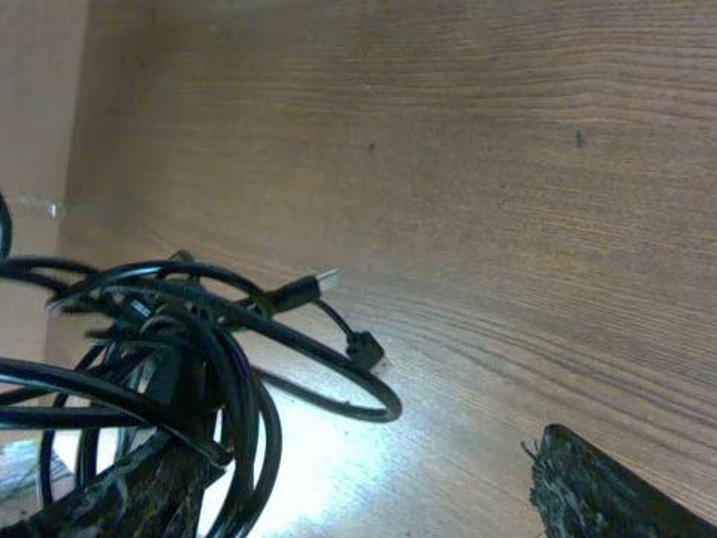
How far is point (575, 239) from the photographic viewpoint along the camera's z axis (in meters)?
0.280

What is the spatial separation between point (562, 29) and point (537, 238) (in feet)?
0.424

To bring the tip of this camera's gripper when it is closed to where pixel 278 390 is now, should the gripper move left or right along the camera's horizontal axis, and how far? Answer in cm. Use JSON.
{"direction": "left", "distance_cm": 7.6}

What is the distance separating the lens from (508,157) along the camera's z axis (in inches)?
12.18

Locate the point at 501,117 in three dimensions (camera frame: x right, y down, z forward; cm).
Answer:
(9.4, -10.0, 31.4)

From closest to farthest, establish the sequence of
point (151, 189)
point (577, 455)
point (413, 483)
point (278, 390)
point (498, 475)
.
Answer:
point (577, 455)
point (498, 475)
point (413, 483)
point (278, 390)
point (151, 189)

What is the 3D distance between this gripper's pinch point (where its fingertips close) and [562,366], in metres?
0.222

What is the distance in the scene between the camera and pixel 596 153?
27.4 centimetres

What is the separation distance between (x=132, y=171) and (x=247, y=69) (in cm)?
25.9

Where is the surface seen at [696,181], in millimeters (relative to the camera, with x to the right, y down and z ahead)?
(174, -45, 241)

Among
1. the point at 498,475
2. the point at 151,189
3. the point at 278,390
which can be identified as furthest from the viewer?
the point at 151,189

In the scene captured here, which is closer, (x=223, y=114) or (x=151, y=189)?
(x=223, y=114)

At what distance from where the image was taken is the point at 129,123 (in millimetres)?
674

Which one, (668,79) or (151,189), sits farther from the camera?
(151,189)

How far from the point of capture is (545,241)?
292 mm

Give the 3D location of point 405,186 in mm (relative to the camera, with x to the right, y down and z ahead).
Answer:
(36, -62, 363)

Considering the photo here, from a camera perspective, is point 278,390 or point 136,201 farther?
point 136,201

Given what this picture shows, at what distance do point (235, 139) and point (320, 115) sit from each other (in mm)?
125

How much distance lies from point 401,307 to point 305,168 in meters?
0.161

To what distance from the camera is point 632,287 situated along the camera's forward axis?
0.259 metres

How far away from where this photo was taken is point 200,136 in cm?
55.2

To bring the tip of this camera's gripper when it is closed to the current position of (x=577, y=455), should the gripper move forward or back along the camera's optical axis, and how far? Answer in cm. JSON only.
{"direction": "back", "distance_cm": 1.8}

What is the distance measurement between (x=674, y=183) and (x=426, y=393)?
0.665ft

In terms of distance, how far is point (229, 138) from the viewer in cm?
51.6

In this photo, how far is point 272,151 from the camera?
0.466m

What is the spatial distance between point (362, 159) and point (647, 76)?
0.676ft

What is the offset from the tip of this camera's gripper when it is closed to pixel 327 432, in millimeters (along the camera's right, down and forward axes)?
(-29, 102, 310)
